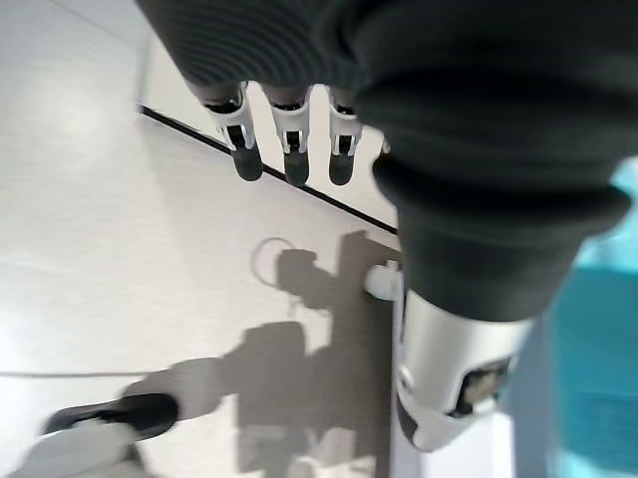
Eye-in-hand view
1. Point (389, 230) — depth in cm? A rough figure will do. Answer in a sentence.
Seen from the camera, point (389, 230) lies at a depth of 99 centimetres.
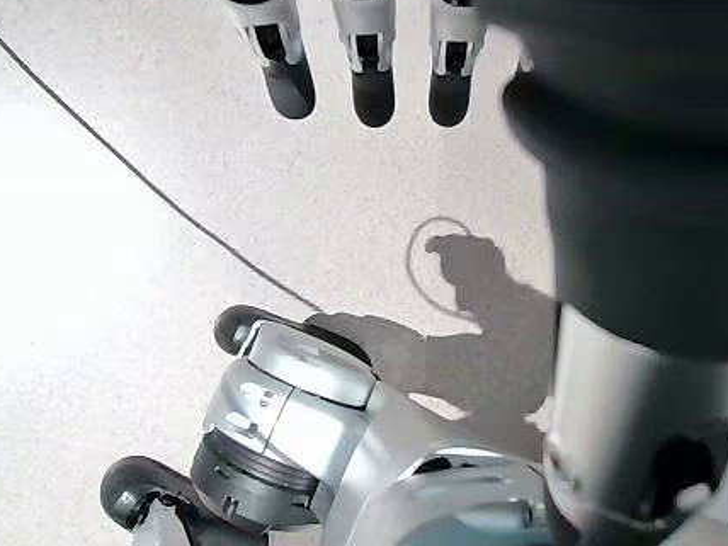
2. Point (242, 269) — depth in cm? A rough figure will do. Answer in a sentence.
Seen from the camera, point (242, 269) lies at a depth of 61 centimetres.
